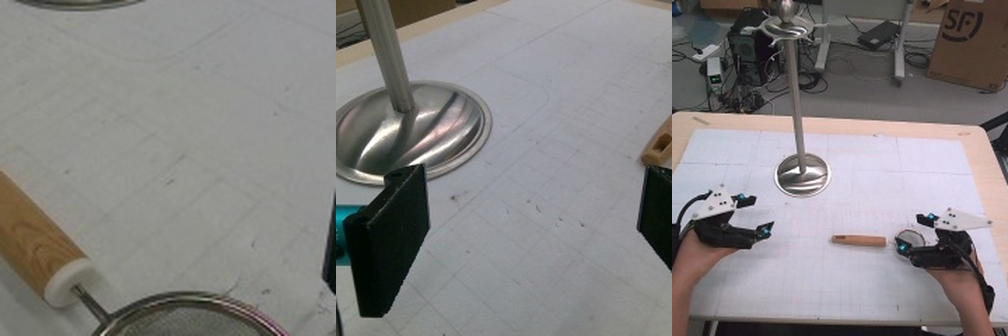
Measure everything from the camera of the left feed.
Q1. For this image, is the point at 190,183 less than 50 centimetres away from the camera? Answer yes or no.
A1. yes

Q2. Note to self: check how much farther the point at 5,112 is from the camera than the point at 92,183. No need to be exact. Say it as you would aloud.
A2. three centimetres

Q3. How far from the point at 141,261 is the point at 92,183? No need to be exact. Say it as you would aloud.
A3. four centimetres

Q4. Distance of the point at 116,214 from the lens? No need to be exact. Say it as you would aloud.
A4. nineteen centimetres

